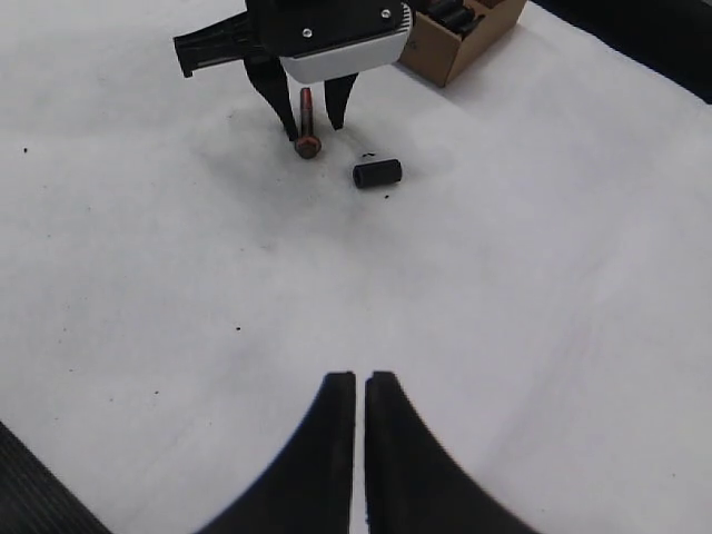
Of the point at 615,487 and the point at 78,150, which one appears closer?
the point at 615,487

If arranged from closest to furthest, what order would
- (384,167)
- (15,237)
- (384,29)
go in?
(384,29), (15,237), (384,167)

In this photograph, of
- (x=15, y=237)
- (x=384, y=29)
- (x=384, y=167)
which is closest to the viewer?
(x=384, y=29)

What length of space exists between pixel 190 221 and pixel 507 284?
23.1 centimetres

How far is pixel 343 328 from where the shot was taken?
0.355m

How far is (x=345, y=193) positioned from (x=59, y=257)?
19.9cm

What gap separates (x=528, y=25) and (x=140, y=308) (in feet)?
1.562

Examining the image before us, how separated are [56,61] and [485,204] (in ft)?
1.195

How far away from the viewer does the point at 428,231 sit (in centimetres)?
40.8

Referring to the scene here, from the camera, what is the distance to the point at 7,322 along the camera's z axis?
0.324m

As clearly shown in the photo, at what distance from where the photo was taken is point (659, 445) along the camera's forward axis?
13.57 inches

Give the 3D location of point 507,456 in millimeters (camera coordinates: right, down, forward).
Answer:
(89, 129, 327)

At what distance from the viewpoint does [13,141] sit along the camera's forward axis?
1.288ft

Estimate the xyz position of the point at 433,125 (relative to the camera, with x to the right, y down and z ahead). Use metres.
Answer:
(0.064, -0.101, 0.471)

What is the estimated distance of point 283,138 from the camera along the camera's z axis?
1.427 ft

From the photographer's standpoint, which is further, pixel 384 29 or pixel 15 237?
pixel 15 237

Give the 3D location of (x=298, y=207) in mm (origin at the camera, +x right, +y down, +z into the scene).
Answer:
(-46, -25, 402)

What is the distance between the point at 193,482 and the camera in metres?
0.294

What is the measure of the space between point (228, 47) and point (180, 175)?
0.364ft

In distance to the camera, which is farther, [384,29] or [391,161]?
[391,161]

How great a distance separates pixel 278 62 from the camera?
0.350 m

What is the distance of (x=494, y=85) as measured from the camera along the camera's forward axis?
0.512m

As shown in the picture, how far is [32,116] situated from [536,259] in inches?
15.48
